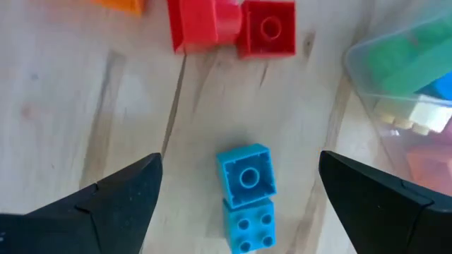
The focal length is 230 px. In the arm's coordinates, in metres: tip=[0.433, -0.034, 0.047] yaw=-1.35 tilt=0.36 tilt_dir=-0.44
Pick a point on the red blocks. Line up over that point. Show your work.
Red blocks: pixel (229, 25)
Where the gripper would land: (227, 151)
Offset right in the image ~ -0.002 m
Offset up in the image ~ 0.074 m
Image right, in the arm's axes = (cos(yaw), sin(yaw)) = (cos(-1.35), sin(-1.35)) = (0.219, -0.976)
Image up, in the arm's axes = (-sin(yaw), cos(yaw)) = (0.976, 0.219)
Move = offset right * image right + offset up * image up = -0.002 * (0.219, -0.976) + 0.074 * (0.976, 0.219) = (0.072, 0.018) m
New position = tip + move = (0.433, -0.034) + (0.072, 0.018) = (0.505, -0.016) m
Distance to move = sqrt(0.072**2 + 0.018**2) = 0.074 m
Already lined up (within 0.02 m)? 0.074 >= 0.02, so no
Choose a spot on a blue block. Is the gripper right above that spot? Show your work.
Blue block: pixel (244, 194)
Where the gripper would land: (227, 151)
Offset right in the image ~ 0.010 m
Offset up in the image ~ -0.027 m
Image right, in the arm's axes = (cos(yaw), sin(yaw)) = (cos(-1.35), sin(-1.35)) = (0.219, -0.976)
Image up, in the arm's axes = (-sin(yaw), cos(yaw)) = (0.976, 0.219)
Move = offset right * image right + offset up * image up = 0.010 * (0.219, -0.976) + (-0.027) * (0.976, 0.219) = (-0.024, -0.016) m
New position = tip + move = (0.433, -0.034) + (-0.024, -0.016) = (0.409, -0.050) m
Distance to move = sqrt((-0.024)**2 + (-0.016)**2) = 0.029 m
Lined up (within 0.02 m)? 0.029 >= 0.02, so no
